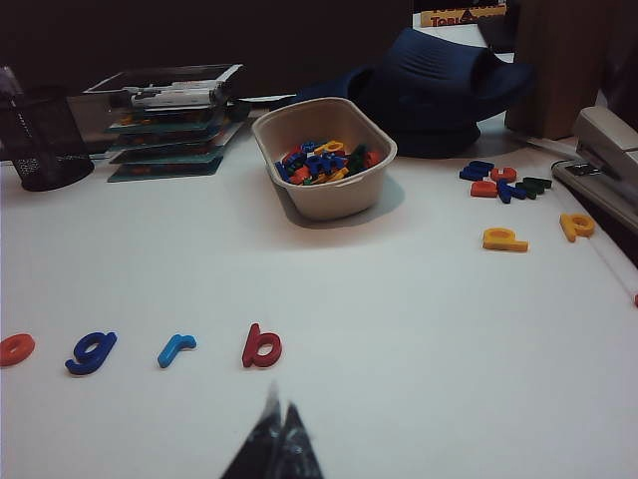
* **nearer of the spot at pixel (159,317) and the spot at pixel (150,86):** the spot at pixel (159,317)
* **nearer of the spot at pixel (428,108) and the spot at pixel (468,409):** the spot at pixel (468,409)
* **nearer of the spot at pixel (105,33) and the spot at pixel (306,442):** the spot at pixel (306,442)
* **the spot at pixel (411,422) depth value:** 23.9 cm
